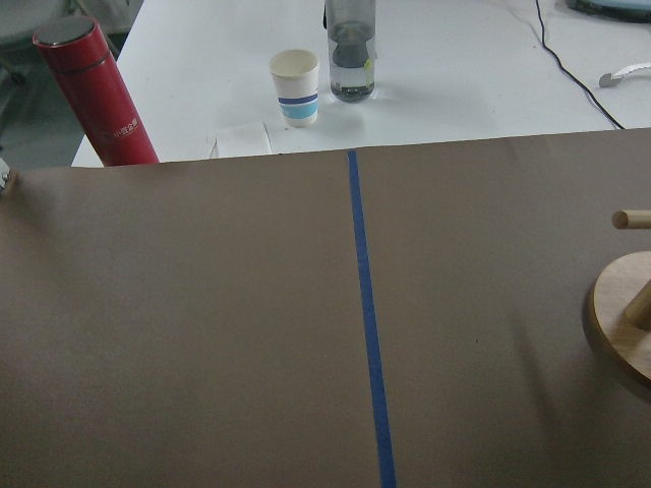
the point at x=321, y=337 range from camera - 14.6 inches.
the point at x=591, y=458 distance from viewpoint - 11.9 inches.
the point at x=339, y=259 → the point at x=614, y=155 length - 12.7 inches.
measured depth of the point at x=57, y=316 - 15.7 inches.
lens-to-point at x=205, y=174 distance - 20.1 inches.
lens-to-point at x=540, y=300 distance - 15.1 inches.
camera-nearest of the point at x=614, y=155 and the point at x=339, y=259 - The point at x=339, y=259.
